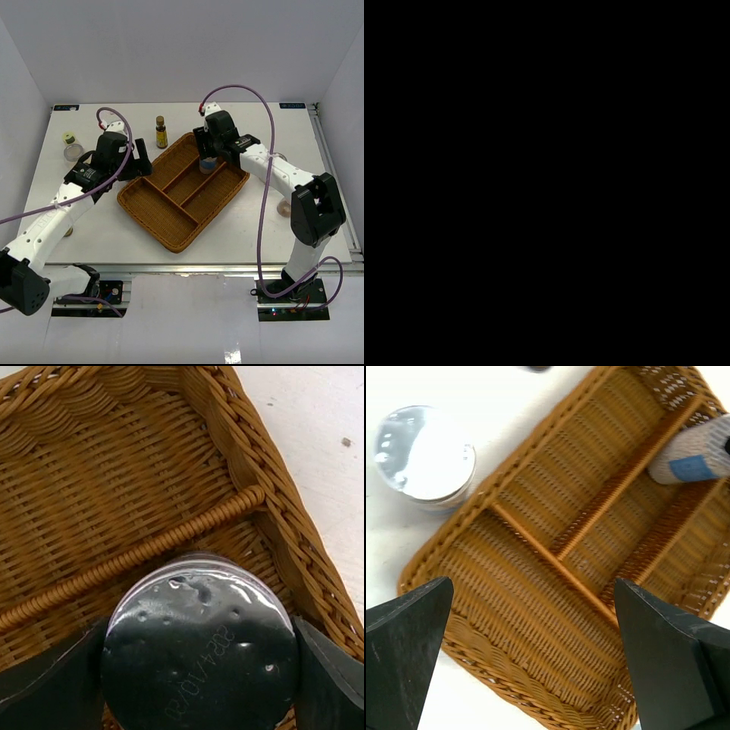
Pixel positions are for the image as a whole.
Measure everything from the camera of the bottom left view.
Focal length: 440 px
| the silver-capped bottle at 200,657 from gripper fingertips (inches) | 1.2 |
